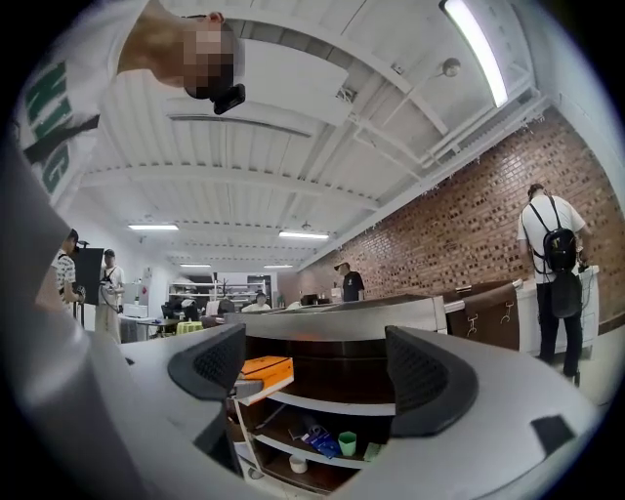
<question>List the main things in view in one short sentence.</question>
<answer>In view are several people, a brick wall, ceiling lights, a long counter, shelves, a box, a cup and two dark gripper fingers.</answer>
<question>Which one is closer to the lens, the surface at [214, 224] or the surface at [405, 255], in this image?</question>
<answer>Comparing the surface at [214, 224] with the surface at [405, 255], the nearer to the camera is the surface at [405, 255].</answer>
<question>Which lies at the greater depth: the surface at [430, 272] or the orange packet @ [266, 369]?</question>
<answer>Between the surface at [430, 272] and the orange packet @ [266, 369], the greater distance from the camera belongs to the surface at [430, 272].</answer>
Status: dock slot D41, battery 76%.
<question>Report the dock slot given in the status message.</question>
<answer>Dock slot D41</answer>
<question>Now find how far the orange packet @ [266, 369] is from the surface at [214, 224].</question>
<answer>distance from the surface at [214, 224] to the orange packet @ [266, 369] is roughly 3.71 m</answer>
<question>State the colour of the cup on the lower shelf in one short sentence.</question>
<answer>The cup is green.</answer>
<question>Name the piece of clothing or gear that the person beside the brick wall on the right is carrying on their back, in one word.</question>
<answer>Backpack</answer>
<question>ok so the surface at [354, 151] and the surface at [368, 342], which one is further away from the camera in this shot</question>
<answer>Of the surface at [354, 151] and the surface at [368, 342], the more distant from the viewpoint is the surface at [354, 151].</answer>
